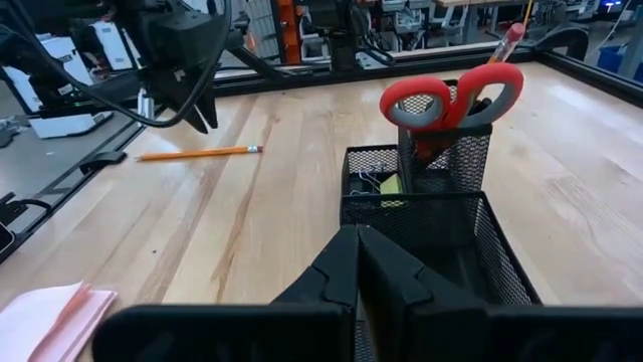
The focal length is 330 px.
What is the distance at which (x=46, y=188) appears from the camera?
215.8 centimetres

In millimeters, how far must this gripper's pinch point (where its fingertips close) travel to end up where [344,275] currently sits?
40

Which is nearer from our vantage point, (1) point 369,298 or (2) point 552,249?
(1) point 369,298

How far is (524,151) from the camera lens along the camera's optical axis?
36.4 cm

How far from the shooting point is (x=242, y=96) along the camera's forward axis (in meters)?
0.649

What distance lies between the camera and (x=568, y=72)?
0.538 metres

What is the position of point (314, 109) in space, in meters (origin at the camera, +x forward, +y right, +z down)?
(0.546, -0.014, -0.122)

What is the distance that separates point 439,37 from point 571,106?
2.788 meters

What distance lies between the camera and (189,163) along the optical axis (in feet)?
1.429

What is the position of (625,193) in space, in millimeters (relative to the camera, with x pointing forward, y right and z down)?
(288, 271, 10)

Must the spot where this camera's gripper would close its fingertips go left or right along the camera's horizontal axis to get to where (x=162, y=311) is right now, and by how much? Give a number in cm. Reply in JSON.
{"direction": "left", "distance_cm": 2.8}

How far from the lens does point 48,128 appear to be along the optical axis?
9.623 ft

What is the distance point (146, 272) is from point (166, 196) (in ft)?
0.384

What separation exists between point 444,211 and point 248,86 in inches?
20.41

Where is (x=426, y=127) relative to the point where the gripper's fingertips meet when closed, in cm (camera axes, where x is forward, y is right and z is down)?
(9.5, 5.5, -5.3)

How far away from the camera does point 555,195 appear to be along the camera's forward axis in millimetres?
298

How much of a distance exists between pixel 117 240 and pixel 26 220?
124mm

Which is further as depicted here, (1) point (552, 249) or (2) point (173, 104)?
(2) point (173, 104)

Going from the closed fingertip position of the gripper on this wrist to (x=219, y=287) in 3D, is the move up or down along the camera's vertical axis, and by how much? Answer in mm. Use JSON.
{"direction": "down", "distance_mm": 64}

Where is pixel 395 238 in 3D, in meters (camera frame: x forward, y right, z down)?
(0.259, 0.058, 0.046)

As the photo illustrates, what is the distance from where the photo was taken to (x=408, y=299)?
59mm

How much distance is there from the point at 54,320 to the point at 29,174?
115.19 inches

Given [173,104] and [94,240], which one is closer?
[94,240]

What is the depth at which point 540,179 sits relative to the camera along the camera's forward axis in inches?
12.59

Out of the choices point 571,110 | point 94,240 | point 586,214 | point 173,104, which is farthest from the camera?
point 571,110

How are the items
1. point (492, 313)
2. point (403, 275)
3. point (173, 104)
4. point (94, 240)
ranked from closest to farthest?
point (492, 313) → point (403, 275) → point (94, 240) → point (173, 104)

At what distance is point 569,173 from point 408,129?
22.4 centimetres
